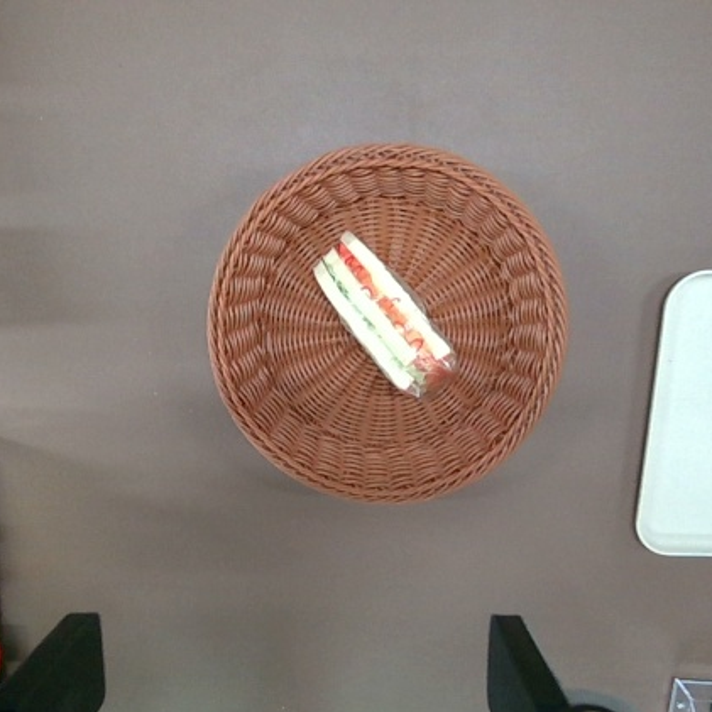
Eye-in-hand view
Q: When carrying the sandwich past obstacles, does the arm need more clearance than with the round reddish-brown basket at (278, 371)?
(A) yes
(B) no
A: B
Q: In a largest-first ranking, would it be wrong to place the sandwich behind the round reddish-brown basket at (278, 371)?
(A) no
(B) yes
A: A
